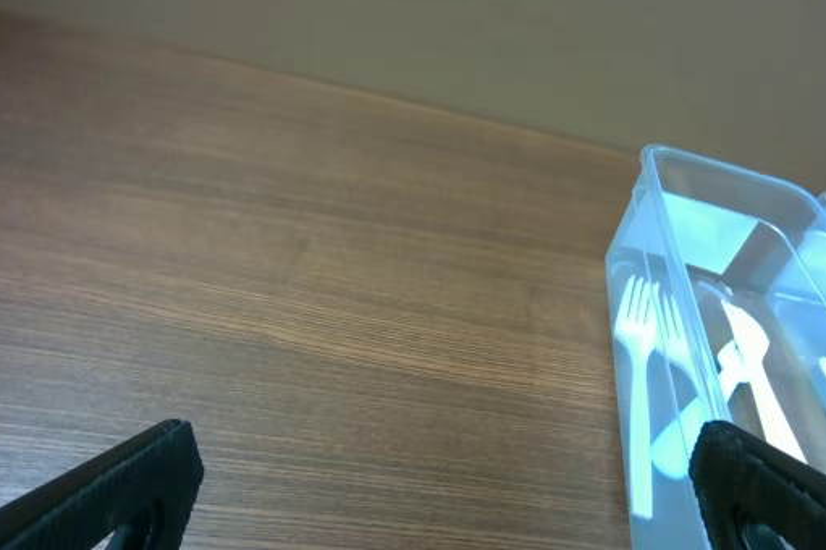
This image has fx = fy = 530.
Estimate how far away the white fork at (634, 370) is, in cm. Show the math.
Physical size ≈ 14.2 cm
Edges: (631, 511), (636, 277)
Apparent size = √((636 − 631)² + (511 − 277)²) = 234 px
Distance = focal length × physical size ÷ apparent size = 530 × 14.2 ÷ 234 = 32.2 cm
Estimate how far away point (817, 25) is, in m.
0.53
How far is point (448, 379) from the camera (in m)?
0.31
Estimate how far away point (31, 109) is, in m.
0.43
